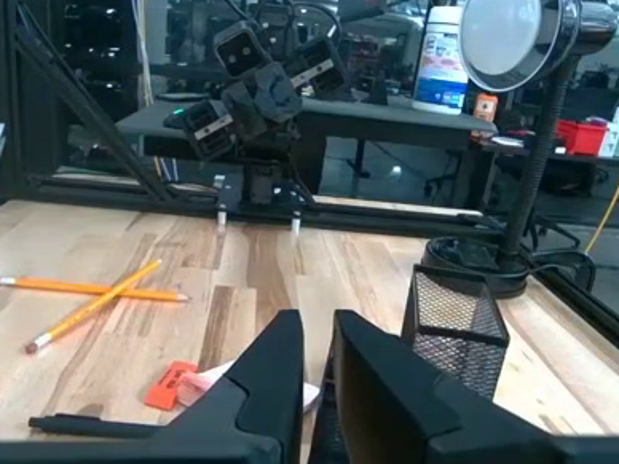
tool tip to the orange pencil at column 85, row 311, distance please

38.6 centimeters

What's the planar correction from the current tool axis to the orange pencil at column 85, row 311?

17.7 centimeters to the left / 16.1 centimeters down

